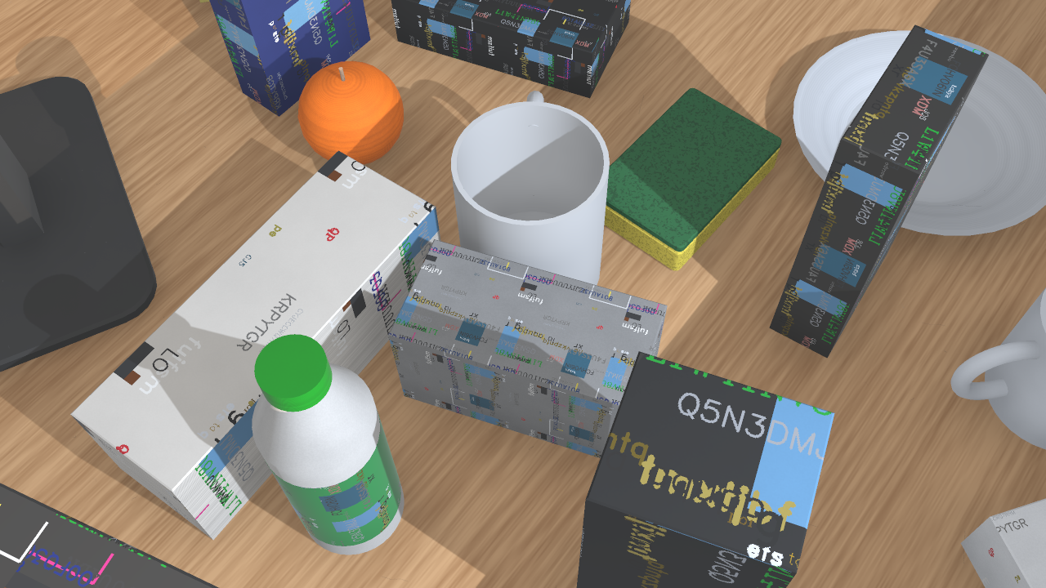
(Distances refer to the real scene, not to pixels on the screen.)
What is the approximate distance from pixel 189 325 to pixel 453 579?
7.65 inches

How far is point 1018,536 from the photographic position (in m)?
0.51

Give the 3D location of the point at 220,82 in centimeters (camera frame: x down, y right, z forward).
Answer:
(-15.2, -21.7, 73.3)

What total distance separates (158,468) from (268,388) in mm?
118

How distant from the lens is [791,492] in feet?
1.18

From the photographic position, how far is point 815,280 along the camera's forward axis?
55.7 cm

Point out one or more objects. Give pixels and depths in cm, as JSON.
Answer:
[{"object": "mug", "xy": [533, 183], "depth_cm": 63.8}]

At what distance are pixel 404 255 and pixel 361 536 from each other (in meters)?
0.16

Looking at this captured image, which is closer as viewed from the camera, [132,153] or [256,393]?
[256,393]

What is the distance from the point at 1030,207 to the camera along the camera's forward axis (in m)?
0.64

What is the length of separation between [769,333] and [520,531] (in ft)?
0.64

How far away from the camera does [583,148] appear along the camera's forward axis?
0.59 metres

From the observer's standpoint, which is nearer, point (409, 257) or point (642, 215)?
point (409, 257)

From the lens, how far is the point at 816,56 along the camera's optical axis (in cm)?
73.6

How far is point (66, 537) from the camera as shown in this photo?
0.25m

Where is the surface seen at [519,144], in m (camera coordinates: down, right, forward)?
(-0.089, -0.002, 0.605)

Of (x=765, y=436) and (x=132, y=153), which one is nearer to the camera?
(x=765, y=436)

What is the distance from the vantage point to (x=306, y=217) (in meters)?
0.58
